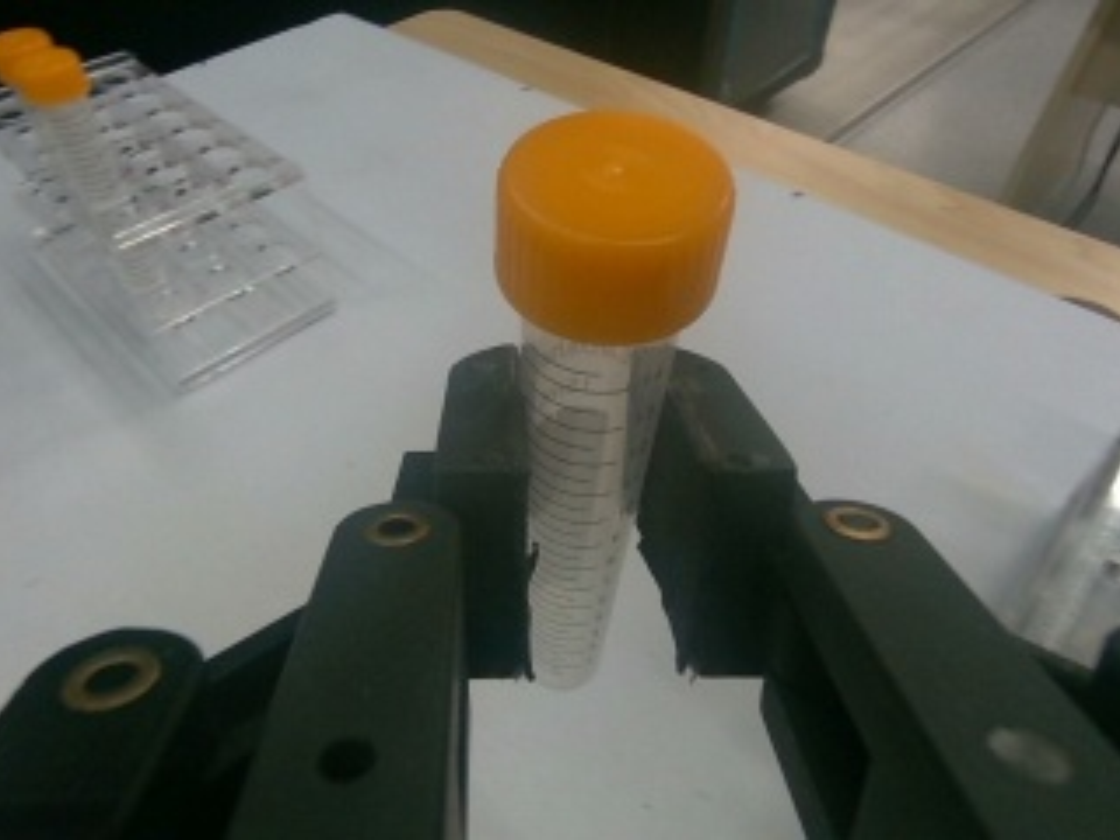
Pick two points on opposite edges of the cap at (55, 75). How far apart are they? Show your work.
Real size ≈ 2.4 cm
Endpoints: (8, 75), (85, 75)
Size in pixels = 85 - 8 = 77 px
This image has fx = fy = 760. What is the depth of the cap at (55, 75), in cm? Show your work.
Depth = focal length · real size / size in pixels = 760 · 2.4 / 77 = 23.7 cm
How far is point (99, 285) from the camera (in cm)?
36.5
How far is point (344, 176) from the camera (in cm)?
43.1
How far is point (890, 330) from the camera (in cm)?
33.7
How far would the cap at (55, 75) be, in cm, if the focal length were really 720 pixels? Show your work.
Depth = focal length · real size / size in pixels = 720 · 2.4 / 77 = 22.4 cm
